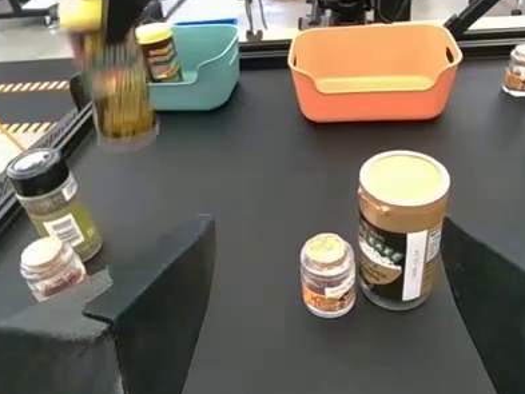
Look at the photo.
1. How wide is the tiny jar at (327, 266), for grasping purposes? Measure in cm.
I'd put it at 3.9 cm.
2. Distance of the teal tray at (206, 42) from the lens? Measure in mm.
Roughly 683 mm.
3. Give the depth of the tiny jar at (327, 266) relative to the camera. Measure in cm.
About 30.8 cm.
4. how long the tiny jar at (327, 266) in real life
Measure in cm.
Around 6.5 cm, longest side.
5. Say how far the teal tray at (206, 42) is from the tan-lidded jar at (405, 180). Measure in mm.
Roughly 490 mm in a straight line.
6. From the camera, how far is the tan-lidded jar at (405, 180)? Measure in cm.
About 28.8 cm from the camera.
